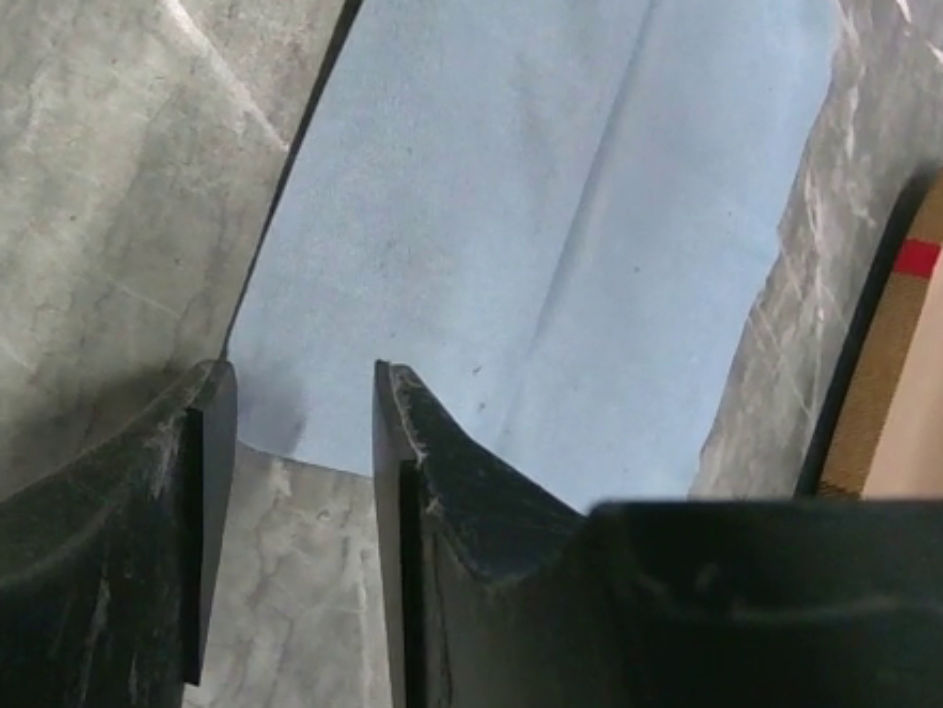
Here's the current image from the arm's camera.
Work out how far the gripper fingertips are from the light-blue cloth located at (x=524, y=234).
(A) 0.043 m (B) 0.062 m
B
